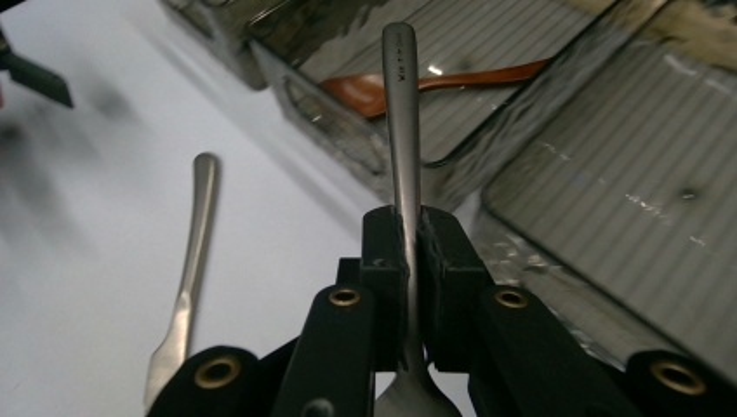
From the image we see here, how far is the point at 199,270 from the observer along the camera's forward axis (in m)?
0.23

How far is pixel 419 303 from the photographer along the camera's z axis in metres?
0.09

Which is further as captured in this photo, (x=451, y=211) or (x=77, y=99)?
(x=77, y=99)

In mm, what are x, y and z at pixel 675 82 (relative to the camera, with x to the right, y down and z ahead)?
(219, -90, 267)

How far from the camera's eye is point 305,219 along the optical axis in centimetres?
24.6

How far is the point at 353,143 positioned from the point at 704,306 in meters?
0.21

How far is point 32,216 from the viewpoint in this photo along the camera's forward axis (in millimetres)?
272

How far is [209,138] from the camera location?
11.28 inches

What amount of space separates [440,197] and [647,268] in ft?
0.41

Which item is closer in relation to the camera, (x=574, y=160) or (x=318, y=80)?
(x=574, y=160)

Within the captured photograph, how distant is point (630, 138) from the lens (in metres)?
0.25

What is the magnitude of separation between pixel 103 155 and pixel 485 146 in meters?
0.28

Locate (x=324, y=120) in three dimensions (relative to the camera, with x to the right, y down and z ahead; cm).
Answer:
(-2.7, -5.3, 23.1)

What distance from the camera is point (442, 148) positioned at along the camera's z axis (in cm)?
25.9

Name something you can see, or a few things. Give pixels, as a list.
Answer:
- metal utensil [402,131]

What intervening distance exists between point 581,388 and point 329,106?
0.18 m

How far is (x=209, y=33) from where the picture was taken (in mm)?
286

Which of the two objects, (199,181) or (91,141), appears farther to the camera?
(91,141)
